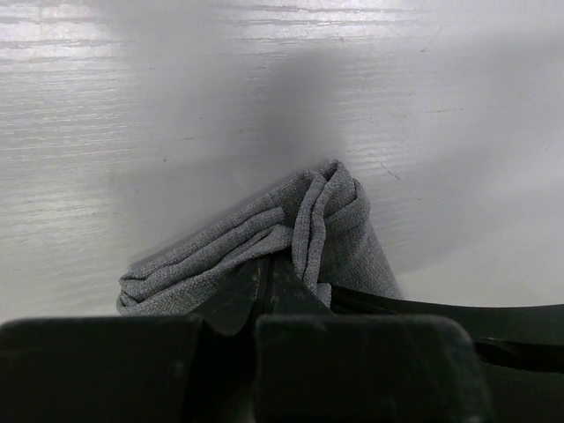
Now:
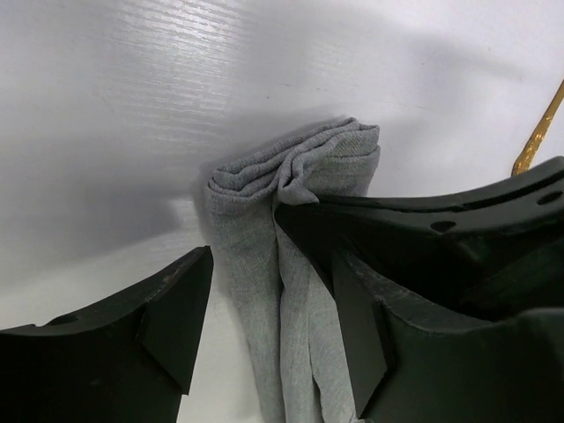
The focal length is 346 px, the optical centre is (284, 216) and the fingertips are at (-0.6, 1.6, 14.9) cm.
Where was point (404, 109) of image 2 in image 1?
[405, 120]
